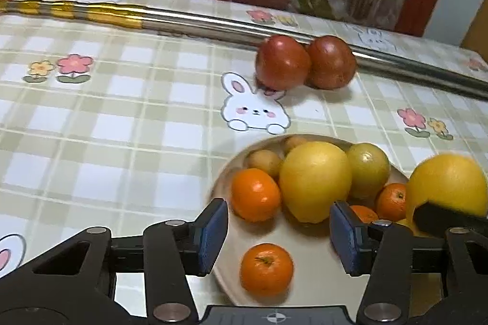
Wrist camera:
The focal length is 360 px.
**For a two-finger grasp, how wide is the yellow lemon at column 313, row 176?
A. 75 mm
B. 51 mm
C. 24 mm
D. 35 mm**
B

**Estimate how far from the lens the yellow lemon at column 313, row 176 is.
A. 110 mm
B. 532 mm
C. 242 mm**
C

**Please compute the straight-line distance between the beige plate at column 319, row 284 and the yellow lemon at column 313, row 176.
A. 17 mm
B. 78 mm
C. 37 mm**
B

